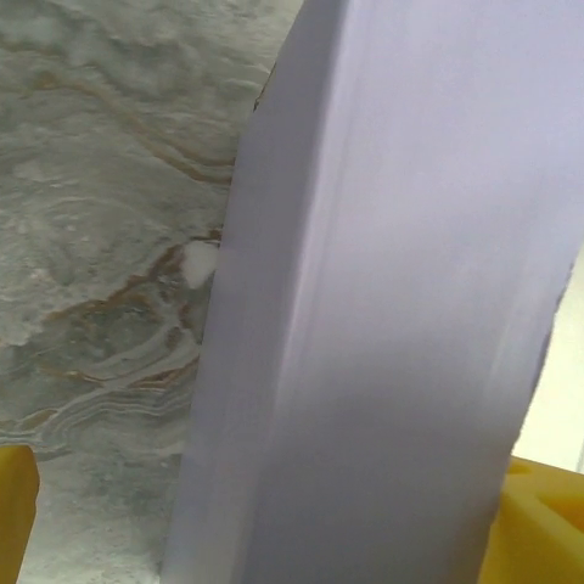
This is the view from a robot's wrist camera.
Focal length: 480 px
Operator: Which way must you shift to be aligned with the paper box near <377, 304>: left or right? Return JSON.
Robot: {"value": "right"}
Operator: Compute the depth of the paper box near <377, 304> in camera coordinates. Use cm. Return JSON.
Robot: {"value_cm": 6.0}
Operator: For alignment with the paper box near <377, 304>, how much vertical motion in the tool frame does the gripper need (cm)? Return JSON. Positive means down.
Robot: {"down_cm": -4.5}
